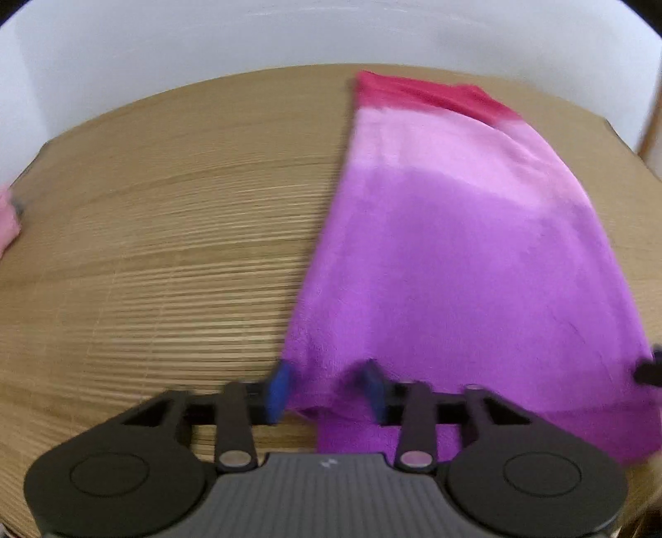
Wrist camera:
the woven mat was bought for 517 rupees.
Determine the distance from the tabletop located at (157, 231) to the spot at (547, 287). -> 32 cm
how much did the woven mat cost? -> 517 rupees
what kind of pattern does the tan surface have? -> thin, fine parallel lines
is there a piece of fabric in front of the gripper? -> yes, there is
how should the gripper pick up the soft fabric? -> pinch a fold or an edge of it gently and lift slowly so it doesn't slip or snag.
